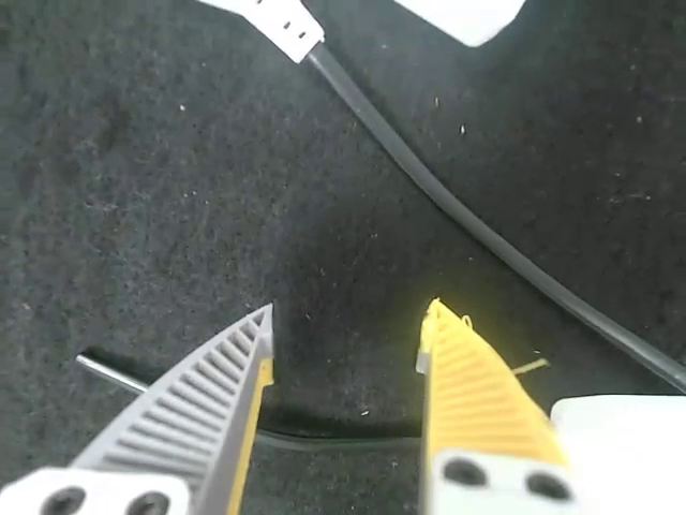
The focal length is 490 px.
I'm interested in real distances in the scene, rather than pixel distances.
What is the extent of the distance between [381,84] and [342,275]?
0.05 meters

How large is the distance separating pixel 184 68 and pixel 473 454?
101mm

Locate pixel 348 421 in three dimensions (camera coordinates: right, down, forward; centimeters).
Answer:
(0.5, 4.9, 14.0)

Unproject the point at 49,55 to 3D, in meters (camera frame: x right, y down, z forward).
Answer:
(-0.065, -0.045, 0.113)

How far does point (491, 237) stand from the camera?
128mm

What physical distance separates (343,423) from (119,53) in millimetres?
112

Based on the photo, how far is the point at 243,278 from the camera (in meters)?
0.13

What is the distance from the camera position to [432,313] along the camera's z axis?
12.0 cm

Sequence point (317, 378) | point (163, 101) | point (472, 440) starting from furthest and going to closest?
point (317, 378) > point (163, 101) > point (472, 440)

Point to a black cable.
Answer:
(472, 231)

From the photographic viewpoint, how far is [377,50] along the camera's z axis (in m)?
0.12

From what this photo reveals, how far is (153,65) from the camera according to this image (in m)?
0.12

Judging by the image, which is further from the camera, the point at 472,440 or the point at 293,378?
the point at 293,378

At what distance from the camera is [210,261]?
12.7 cm

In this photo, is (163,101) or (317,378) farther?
(317,378)

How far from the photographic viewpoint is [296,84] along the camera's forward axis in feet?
0.38

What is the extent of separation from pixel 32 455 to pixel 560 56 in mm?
177

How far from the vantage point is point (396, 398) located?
139 mm
